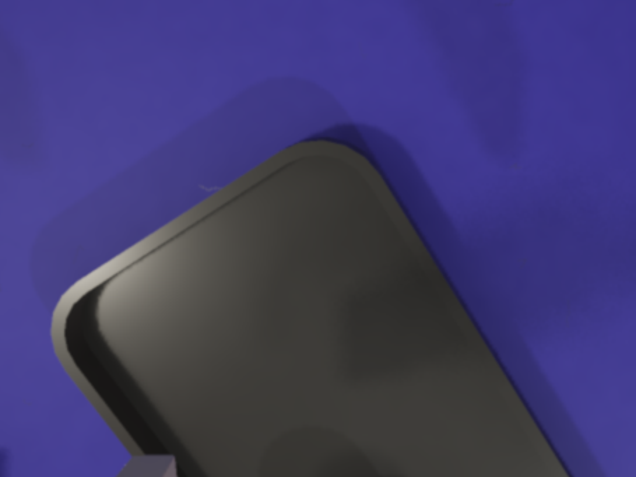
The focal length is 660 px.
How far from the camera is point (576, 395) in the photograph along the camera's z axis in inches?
5.98

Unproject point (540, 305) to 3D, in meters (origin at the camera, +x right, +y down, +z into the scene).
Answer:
(0.051, 0.015, 0.148)

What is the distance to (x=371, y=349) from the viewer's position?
151mm

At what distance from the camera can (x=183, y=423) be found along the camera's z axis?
16.0cm

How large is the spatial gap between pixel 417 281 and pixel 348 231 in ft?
0.063

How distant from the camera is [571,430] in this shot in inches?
6.06

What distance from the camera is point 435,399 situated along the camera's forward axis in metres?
0.152

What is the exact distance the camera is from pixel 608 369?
150 mm

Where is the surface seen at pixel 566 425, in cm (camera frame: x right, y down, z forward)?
(6.0, 4.5, 15.4)

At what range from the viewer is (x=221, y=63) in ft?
0.470

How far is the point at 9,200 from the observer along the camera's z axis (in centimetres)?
15.5

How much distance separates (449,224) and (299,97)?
4.3 cm
